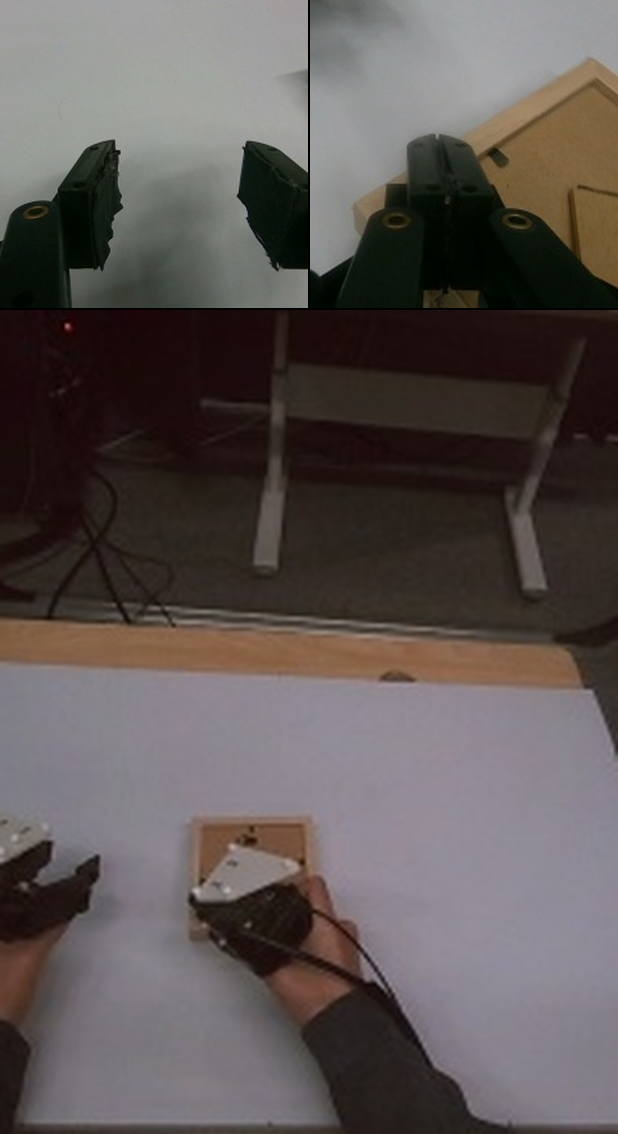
**Estimate how far from the lens point 343,168 is. Measure in centimetres.**
13.6 cm.

**camera to point 496,265 distance pls
Measure in centimetres.**
7.1 cm.

**How far does the small turn clip seen at 497,157 lie from the point of view of this shot (centimetres)?**
14.8 cm.

